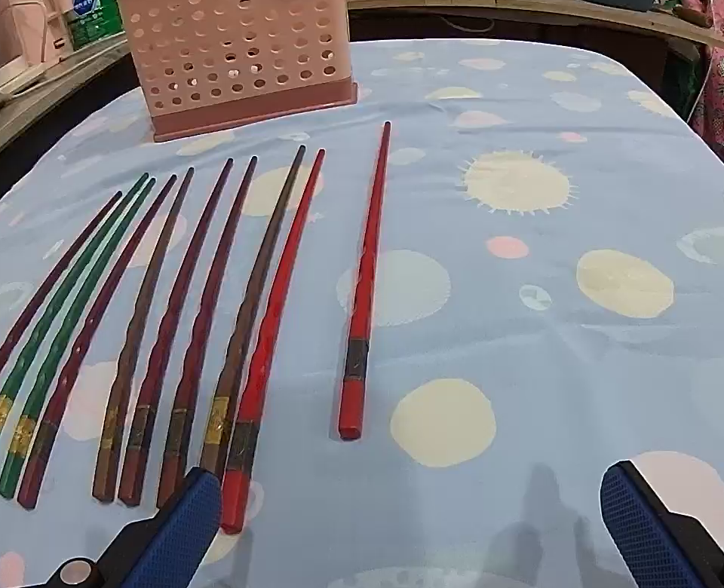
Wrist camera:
The estimated distance from the bright red chopstick at (x=366, y=280) to the holder at (x=237, y=46) is 9.8 in.
Along the camera's viewing axis, the surface at (x=397, y=535) is 5.0 in out.
The camera is separated from the holder at (x=237, y=46) by 12.8 in.
Going straight from the surface at (x=422, y=226) to the surface at (x=317, y=393) covers 4.1 in.
The scene depth at the bright red chopstick at (x=366, y=280) is 8.1 in.
The vector from the surface at (x=25, y=294) to the surface at (x=397, y=535) has a length of 10.8 in.
distance from the surface at (x=229, y=217) to the surface at (x=373, y=250) is roughly 3.7 in
The surface at (x=25, y=294) sits 9.8 in from the camera.
